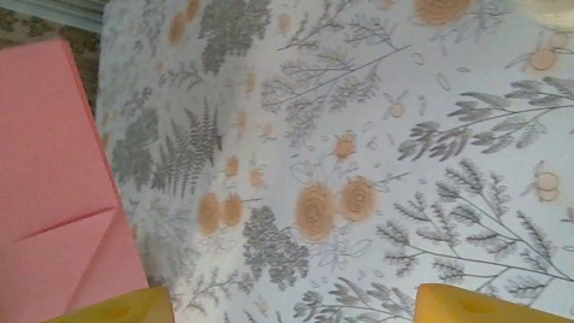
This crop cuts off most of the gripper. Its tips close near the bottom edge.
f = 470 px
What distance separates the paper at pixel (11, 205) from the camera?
9.7 inches
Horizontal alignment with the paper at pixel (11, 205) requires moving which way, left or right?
Left
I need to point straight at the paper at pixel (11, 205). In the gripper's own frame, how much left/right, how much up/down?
Left by 5.8 inches, down by 2.7 inches
